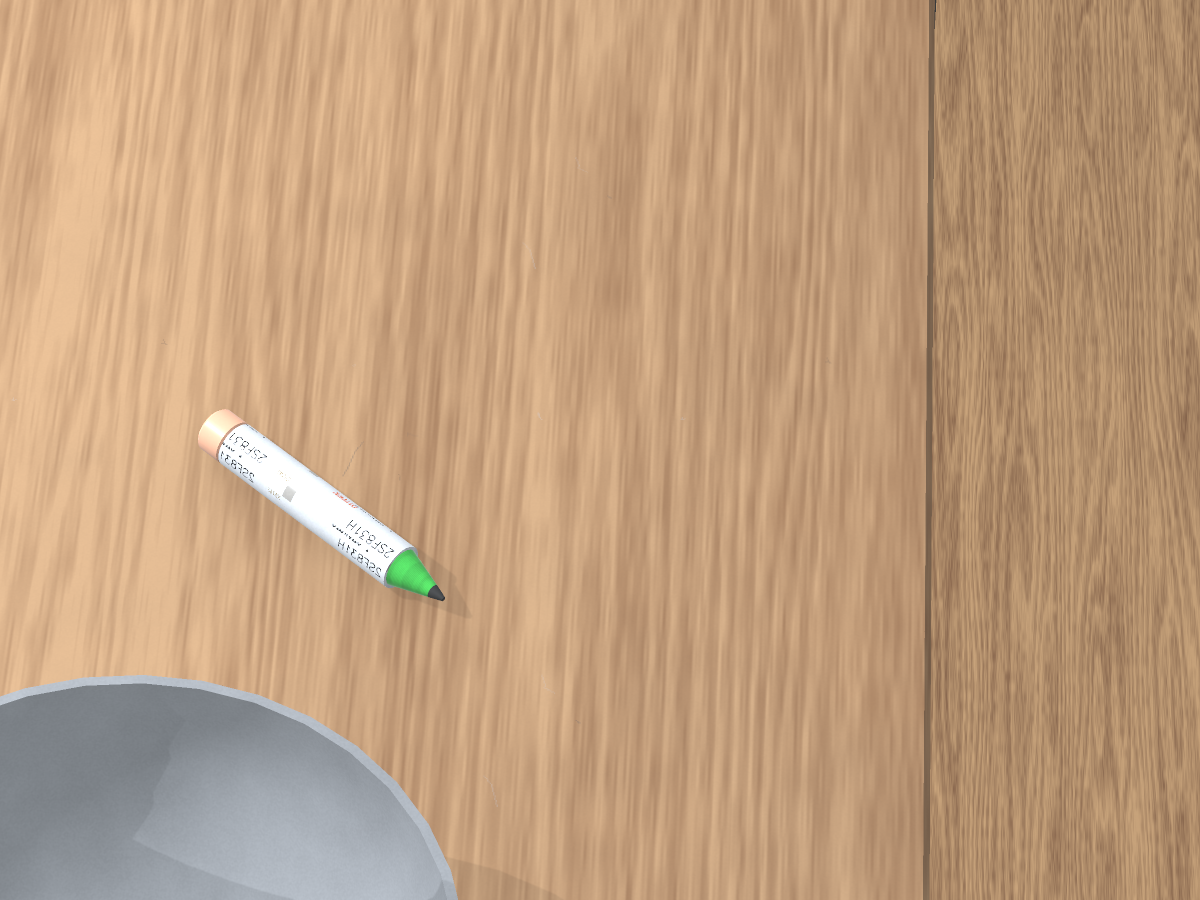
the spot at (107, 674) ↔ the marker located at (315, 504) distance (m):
0.08
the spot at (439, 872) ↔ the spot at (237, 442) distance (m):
0.21
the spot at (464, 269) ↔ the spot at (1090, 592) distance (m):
0.91
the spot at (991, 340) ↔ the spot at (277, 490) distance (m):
1.07
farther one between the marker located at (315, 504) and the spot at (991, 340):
spot at (991, 340)
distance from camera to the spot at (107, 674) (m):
1.56
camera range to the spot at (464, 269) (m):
1.66
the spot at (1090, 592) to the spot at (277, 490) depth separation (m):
0.92
